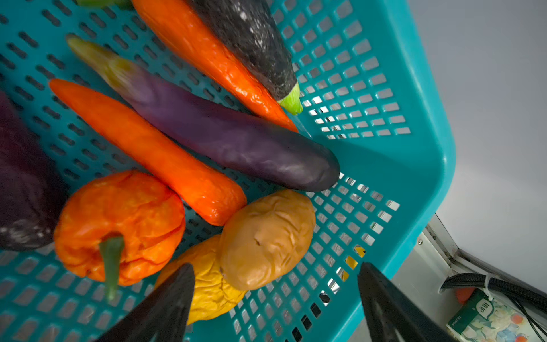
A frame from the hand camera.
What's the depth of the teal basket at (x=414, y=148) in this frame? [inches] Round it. I'd say 6 in.
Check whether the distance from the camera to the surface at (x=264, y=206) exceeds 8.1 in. no
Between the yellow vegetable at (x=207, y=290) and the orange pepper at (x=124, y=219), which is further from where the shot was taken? It's the yellow vegetable.
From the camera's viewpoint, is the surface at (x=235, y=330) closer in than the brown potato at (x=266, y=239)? no
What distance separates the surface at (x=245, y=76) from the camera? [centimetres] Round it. 15 cm or so.
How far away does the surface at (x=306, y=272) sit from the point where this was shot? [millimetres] The surface at (x=306, y=272) sits about 160 mm away.
